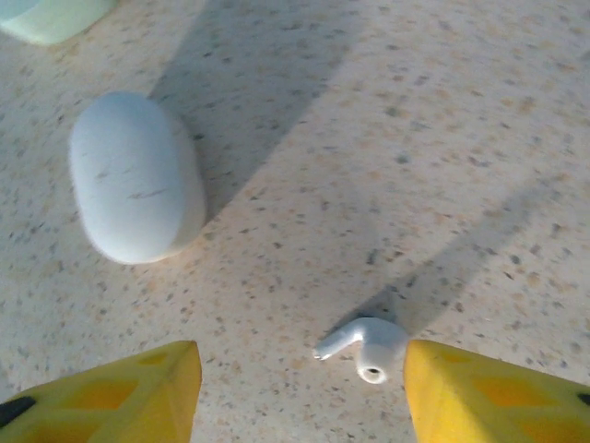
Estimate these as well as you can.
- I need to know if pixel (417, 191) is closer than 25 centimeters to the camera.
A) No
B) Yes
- B) Yes
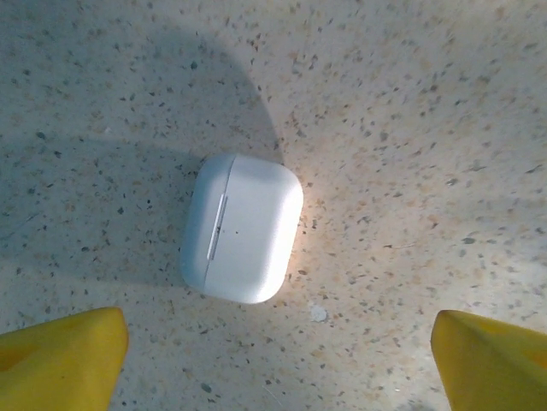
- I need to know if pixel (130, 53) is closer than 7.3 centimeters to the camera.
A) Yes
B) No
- B) No
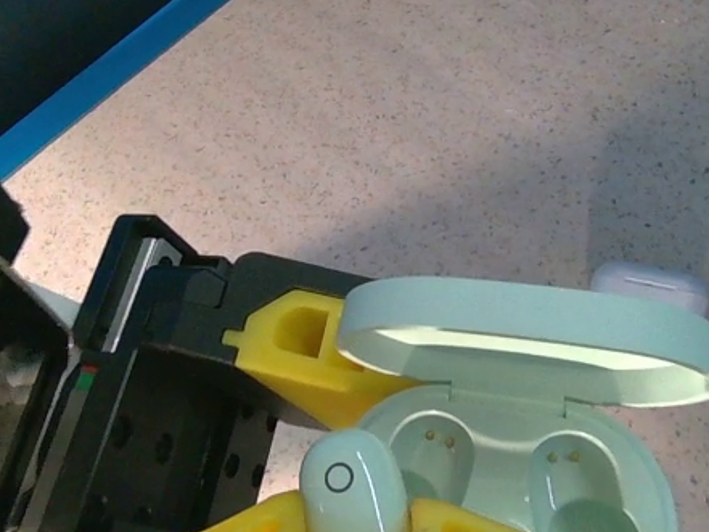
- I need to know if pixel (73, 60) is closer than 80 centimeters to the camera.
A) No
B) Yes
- B) Yes
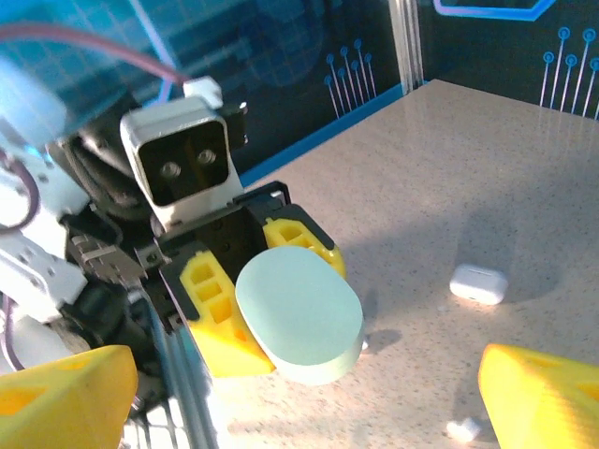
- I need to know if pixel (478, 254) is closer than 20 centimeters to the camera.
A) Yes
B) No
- B) No
